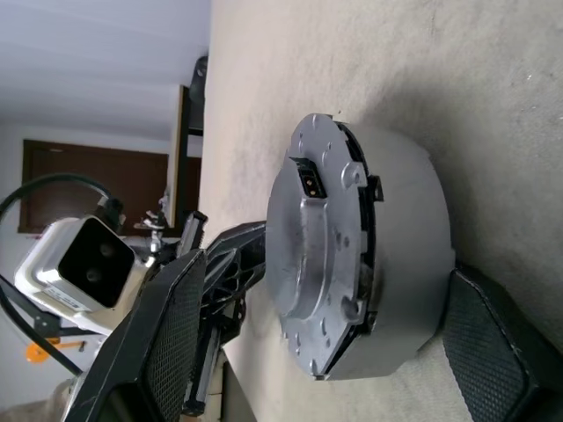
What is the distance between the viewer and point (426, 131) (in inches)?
4.43

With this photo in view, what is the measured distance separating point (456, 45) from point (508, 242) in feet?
0.20

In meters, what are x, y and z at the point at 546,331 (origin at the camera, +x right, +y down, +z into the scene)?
(0.062, 0.028, 0.080)

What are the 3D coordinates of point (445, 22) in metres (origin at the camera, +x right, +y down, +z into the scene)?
(0.052, -0.058, 0.107)

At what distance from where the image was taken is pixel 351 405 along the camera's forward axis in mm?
142

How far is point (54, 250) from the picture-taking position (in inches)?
6.52

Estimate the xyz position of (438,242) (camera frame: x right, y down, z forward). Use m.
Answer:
(0.039, 0.008, 0.085)

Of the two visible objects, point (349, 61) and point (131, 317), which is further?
point (349, 61)

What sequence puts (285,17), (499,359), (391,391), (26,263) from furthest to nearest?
(285,17)
(26,263)
(391,391)
(499,359)

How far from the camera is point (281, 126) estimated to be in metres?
0.25

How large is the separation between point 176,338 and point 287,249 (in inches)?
1.87

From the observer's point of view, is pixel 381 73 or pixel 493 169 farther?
pixel 381 73

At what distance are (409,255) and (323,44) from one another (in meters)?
0.15

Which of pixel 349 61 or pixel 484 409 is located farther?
pixel 349 61

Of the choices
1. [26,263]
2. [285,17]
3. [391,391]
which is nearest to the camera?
[391,391]

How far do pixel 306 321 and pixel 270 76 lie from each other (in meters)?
0.23

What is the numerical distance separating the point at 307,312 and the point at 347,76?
11.4cm

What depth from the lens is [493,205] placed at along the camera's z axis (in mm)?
88

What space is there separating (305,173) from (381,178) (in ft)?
0.08

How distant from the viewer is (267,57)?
28.8cm

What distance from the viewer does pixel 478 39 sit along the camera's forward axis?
95 millimetres

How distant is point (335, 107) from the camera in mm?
173

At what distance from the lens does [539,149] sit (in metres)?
0.08
